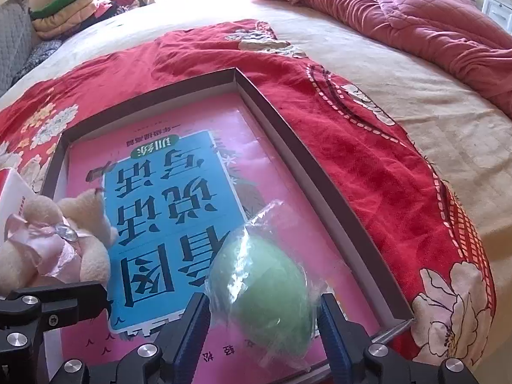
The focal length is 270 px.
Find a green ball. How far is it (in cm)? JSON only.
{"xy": [257, 284], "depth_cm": 11.1}
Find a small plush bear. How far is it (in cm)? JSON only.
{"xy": [55, 241], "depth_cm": 10.2}
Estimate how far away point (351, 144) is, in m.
0.220
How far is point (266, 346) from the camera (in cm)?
10.7
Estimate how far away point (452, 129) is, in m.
0.252
